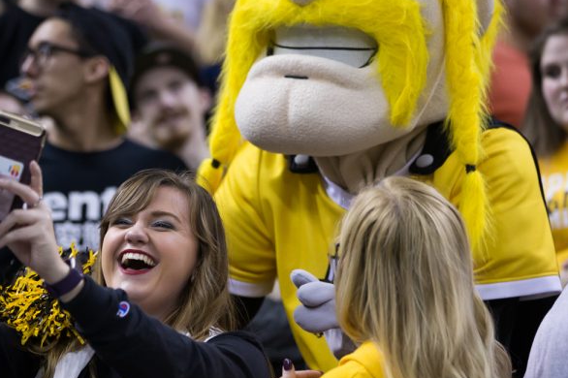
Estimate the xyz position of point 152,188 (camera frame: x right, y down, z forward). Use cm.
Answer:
(-29, 0, 593)

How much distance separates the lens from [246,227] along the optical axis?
23.1 feet

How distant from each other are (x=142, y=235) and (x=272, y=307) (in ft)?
6.93

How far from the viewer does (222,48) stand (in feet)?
38.7

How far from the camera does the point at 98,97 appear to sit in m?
9.75

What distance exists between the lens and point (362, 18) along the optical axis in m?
6.41

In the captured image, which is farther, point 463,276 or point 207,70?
point 207,70

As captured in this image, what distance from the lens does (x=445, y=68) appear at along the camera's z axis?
663cm

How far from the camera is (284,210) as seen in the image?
6.93m

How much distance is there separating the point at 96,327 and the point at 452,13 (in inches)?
74.6

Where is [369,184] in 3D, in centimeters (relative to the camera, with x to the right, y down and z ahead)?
(21, -1, 671)

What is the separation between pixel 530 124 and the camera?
9628 mm

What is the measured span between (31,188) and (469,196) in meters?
1.69

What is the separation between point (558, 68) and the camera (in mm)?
9451

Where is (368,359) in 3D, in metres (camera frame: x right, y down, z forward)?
(0.17, 0.33, 5.24)

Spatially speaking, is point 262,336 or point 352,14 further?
point 262,336

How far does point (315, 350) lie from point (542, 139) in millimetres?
2950

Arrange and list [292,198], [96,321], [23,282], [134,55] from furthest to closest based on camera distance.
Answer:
[134,55]
[292,198]
[23,282]
[96,321]

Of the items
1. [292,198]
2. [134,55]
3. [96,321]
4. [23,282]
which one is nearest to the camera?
[96,321]

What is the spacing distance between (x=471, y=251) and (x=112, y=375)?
863 millimetres

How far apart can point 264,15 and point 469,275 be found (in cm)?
145

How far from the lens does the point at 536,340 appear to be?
5593mm
